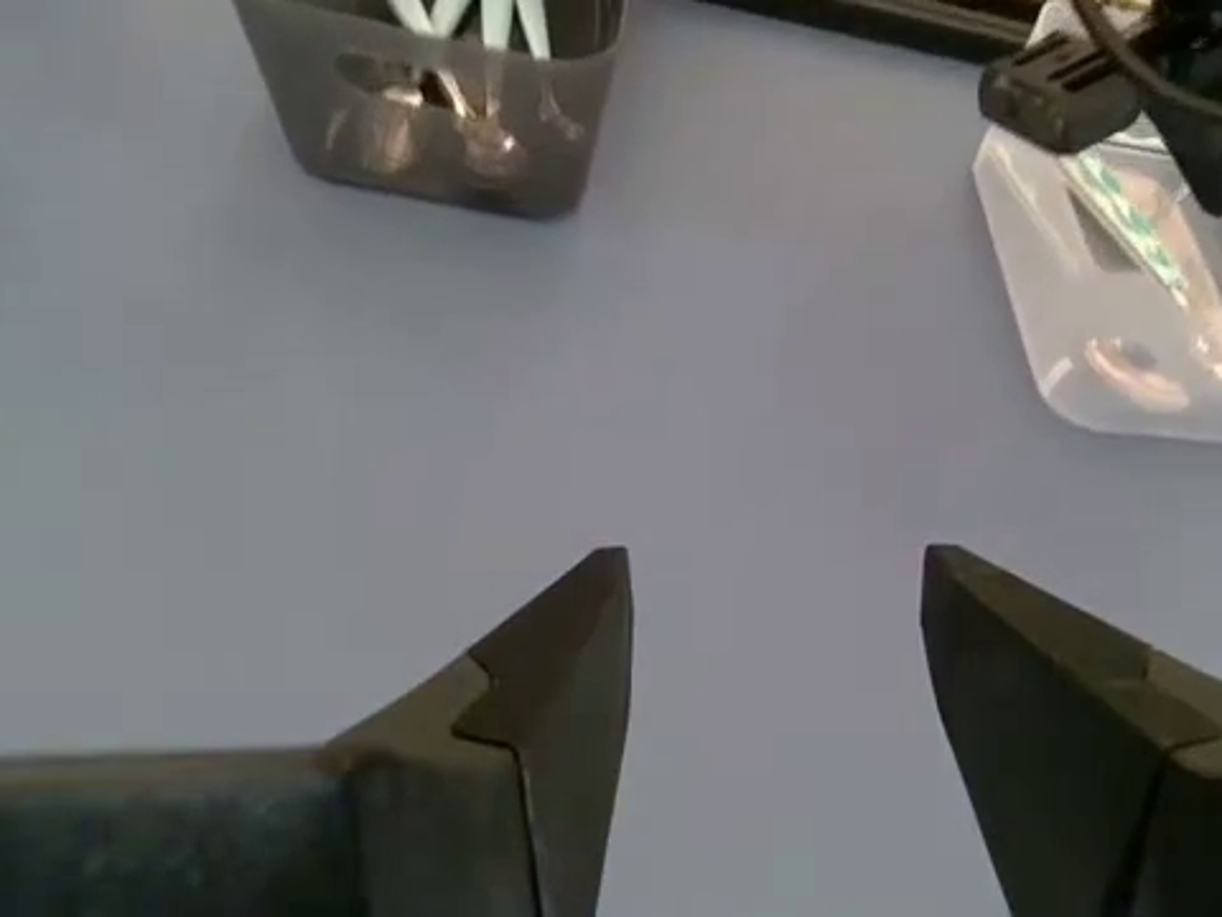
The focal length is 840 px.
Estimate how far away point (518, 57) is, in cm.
27.8
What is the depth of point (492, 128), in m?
0.306
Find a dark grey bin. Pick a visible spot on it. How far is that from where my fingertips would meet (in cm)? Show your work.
Where the fingertips would meet: at (771, 597), depth ≈ 10.9 cm
Dark grey bin: at (441, 118), depth ≈ 30.4 cm
Ahead = object depth − fingertip depth = 30.4 − 10.9 = 19.5 cm
Right of the fingertips ≈ -10.2 cm
Down from the fingertips ≈ -14.2 cm
Distance = √(ahead² + right² + down²) = √(19.5² + (-10.2)² + (-14.2)²) = 26.2 cm
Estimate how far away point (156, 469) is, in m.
0.268
